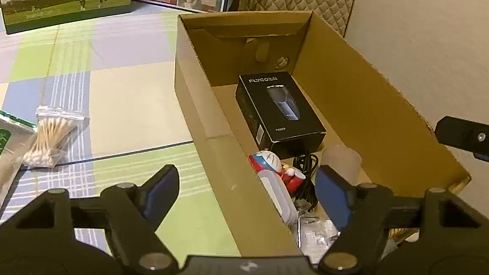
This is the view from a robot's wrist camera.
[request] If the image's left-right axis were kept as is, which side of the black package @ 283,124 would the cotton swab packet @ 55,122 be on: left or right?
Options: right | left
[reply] left
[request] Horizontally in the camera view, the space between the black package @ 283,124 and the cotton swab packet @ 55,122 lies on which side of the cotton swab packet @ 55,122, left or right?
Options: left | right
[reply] right
